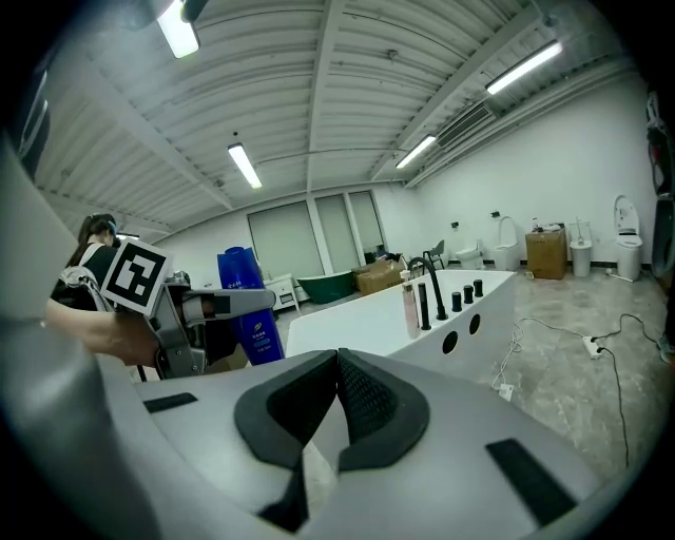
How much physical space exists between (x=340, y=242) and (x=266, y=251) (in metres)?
1.859

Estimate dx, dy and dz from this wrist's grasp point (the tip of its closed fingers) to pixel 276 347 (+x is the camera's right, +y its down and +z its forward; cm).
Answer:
(-7.8, 5.6, 9.3)

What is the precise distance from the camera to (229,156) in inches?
73.23

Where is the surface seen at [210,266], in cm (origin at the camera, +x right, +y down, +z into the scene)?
(-313.0, -6.4, 328.9)

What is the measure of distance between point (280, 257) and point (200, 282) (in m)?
2.131

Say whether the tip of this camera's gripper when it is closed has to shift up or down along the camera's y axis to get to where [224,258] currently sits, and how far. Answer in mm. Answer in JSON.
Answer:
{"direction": "up", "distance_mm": 66}

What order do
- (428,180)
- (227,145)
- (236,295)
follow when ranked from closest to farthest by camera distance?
(236,295) < (227,145) < (428,180)

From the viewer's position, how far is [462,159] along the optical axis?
2.529 meters

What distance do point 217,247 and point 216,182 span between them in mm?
1616

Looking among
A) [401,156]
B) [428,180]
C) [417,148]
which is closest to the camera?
[417,148]

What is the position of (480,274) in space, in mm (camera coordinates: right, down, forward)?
(1016, 42, 919)

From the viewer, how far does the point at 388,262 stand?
9.642 feet

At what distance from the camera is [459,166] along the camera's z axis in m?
2.669

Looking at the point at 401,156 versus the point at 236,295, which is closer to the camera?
the point at 236,295

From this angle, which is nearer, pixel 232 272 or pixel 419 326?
pixel 232 272

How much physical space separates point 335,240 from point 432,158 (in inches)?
124.14

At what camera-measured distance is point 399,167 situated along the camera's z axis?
3049 millimetres

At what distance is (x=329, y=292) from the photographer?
3258 mm

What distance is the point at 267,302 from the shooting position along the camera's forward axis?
180 mm

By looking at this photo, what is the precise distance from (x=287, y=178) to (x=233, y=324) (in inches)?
145.86

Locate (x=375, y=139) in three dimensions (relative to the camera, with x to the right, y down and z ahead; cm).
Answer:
(69.8, -240.2, 244.4)

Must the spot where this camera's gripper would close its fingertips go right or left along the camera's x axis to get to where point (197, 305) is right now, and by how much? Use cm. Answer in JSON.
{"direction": "left", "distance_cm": 13.1}

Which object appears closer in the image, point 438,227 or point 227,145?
point 227,145

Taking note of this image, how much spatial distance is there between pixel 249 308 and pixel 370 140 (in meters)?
3.397

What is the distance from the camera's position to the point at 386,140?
2.507 meters

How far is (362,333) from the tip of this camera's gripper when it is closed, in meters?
0.648

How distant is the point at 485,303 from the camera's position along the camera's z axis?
619mm
